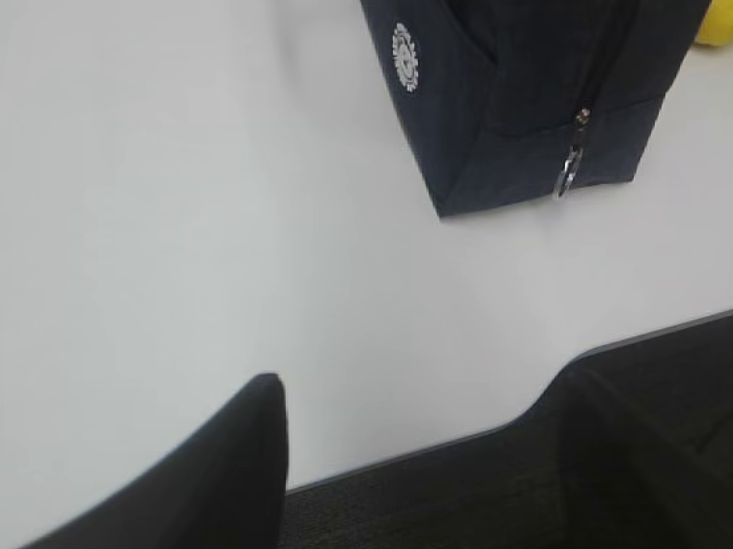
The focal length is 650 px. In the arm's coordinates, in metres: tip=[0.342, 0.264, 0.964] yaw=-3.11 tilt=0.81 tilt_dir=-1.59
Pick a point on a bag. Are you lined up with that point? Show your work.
Bag: pixel (531, 62)
Going straight down, the gripper lands at: (379, 538)
Offset right in the picture ≈ 0.046 m
Offset up in the picture ≈ 0.150 m
Picture right, in the arm's axes = (cos(yaw), sin(yaw)) = (cos(-3.11), sin(-3.11)) = (-1.000, -0.032)
Picture up, in the arm's axes = (-sin(yaw), cos(yaw)) = (0.032, -1.000)
Move = offset right · picture right + offset up · picture up = 0.046 · (-1.000, -0.032) + 0.150 · (0.032, -1.000) = (-0.041, -0.151) m
New position = tip + move = (0.342, 0.264) + (-0.041, -0.151) = (0.301, 0.113) m
Distance to move = √((-0.041)² + (-0.151)²) = 0.156 m
Lined up (within 0.02 m)? 0.156 ≥ 0.02, so no
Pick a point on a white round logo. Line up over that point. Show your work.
White round logo: pixel (404, 50)
Going straight down, the gripper lands at: (379, 538)
Offset right in the picture ≈ -0.001 m
Offset up in the picture ≈ 0.209 m
Picture right, in the arm's axes = (cos(yaw), sin(yaw)) = (cos(-3.11), sin(-3.11)) = (-1.000, -0.032)
Picture up, in the arm's axes = (-sin(yaw), cos(yaw)) = (0.032, -1.000)
Move = offset right · picture right + offset up · picture up = -0.001 · (-1.000, -0.032) + 0.209 · (0.032, -1.000) = (0.008, -0.209) m
New position = tip + move = (0.342, 0.264) + (0.008, -0.209) = (0.350, 0.055) m
Distance to move = √(0.008² + (-0.209)²) = 0.209 m
Lined up before the move (within 0.02 m)? 0.209 ≥ 0.02, so no
